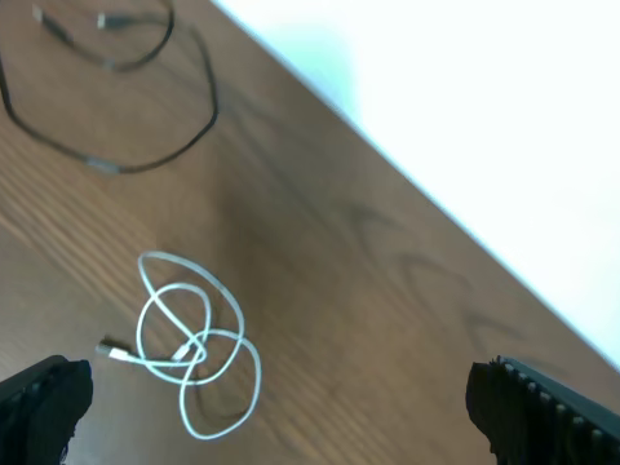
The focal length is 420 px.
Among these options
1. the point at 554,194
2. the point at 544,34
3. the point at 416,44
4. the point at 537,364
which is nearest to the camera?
the point at 544,34

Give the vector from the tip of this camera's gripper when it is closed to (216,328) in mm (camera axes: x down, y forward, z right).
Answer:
(61, 315, -86)

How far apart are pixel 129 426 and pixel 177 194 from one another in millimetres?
224

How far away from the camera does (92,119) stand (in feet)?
1.365

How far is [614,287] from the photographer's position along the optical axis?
518 mm

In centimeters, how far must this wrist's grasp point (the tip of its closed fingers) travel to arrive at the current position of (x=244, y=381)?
33.7

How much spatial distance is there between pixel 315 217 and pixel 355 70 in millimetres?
176

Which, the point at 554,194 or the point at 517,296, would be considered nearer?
the point at 554,194

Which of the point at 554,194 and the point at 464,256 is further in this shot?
the point at 464,256

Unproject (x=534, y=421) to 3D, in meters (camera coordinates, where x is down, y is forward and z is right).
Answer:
(0.036, 0.082, 0.043)

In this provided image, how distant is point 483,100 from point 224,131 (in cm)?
27.6

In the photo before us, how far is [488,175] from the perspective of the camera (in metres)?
0.495

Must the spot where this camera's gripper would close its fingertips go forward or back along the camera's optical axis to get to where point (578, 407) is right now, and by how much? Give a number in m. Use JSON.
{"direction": "back", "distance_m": 0.022}

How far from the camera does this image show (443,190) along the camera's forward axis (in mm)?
551

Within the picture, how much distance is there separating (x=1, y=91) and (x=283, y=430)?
0.432 metres

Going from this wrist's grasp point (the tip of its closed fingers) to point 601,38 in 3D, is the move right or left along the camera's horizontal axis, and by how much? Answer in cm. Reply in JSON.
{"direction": "right", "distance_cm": 23.4}

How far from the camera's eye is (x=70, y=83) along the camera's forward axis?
0.417 meters

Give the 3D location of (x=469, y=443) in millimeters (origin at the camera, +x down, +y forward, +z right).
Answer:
(243, 491, 182)

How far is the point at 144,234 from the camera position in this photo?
0.407 m

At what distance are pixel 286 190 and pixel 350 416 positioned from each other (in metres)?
0.255

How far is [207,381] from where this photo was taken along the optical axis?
1.287 ft

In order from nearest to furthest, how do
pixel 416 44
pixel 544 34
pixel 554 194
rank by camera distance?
pixel 544 34 < pixel 416 44 < pixel 554 194

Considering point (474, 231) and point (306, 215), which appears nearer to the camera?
point (306, 215)

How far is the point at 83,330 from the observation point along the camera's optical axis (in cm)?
36.2

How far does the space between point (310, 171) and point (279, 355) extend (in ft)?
0.712

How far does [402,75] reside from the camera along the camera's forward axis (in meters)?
0.459

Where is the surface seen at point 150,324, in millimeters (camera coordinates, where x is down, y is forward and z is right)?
(87, 386, -151)
